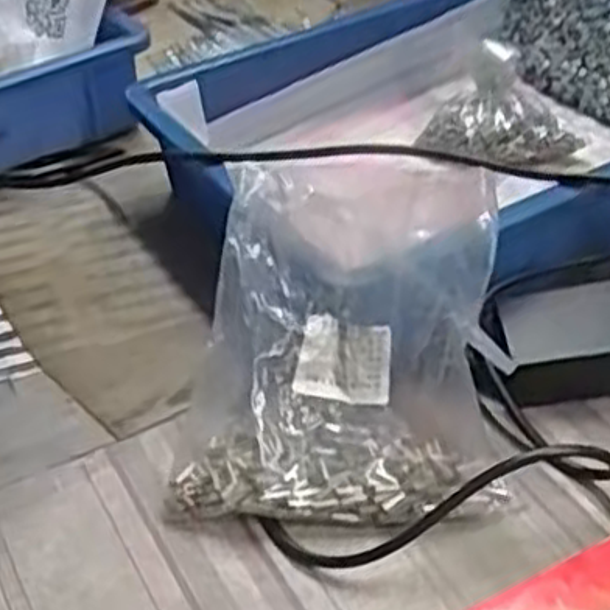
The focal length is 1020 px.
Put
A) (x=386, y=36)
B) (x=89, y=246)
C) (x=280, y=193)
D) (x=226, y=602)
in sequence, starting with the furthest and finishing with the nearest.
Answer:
(x=386, y=36) > (x=89, y=246) > (x=280, y=193) > (x=226, y=602)

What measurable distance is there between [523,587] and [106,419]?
23.9 cm

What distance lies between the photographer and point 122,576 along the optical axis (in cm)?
46.6

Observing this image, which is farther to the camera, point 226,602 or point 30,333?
point 30,333

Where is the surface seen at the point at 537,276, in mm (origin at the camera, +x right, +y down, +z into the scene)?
(129, -16, 566)

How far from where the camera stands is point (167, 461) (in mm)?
515

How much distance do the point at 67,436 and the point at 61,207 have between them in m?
0.23

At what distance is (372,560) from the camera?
461 millimetres

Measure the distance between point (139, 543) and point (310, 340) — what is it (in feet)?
0.41

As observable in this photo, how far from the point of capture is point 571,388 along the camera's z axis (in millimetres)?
526

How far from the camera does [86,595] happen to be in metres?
0.46

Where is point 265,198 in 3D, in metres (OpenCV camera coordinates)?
(-0.020, -0.054, 0.530)

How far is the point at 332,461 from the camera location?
494 mm

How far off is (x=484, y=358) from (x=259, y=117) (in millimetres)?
311

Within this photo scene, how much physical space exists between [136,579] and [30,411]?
0.14 meters

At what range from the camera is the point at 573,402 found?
53.4 cm

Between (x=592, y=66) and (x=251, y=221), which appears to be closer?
(x=251, y=221)

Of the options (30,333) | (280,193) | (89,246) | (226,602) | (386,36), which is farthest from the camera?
(386,36)

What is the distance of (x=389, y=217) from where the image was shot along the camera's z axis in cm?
49.5

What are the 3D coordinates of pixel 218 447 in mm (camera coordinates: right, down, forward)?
(-43, 71, 508)

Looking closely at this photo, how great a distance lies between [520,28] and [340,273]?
1.232 ft

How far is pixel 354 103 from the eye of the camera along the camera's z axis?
0.79 meters

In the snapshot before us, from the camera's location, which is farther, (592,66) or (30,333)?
(592,66)
